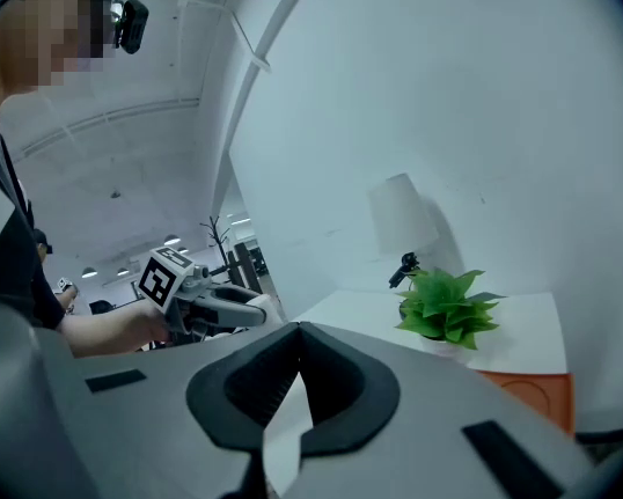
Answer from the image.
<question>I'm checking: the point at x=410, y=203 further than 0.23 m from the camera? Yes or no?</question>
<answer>yes</answer>
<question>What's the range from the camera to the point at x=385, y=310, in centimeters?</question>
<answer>The depth is 54.9 cm.</answer>
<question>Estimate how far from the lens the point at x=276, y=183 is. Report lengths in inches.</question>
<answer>40.1 in, roughly.</answer>
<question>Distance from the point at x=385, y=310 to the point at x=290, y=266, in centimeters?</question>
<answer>Looks like 79.9 cm.</answer>
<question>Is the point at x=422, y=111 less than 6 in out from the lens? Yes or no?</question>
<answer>no</answer>
